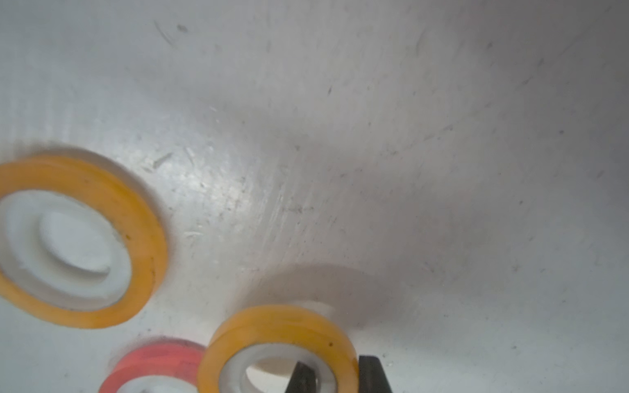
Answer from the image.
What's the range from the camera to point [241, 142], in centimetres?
8.0
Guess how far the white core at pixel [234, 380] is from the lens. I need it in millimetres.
85
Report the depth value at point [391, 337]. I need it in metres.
0.108
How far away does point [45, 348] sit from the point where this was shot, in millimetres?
100
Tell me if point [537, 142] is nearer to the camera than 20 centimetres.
yes
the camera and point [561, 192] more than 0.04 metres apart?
yes
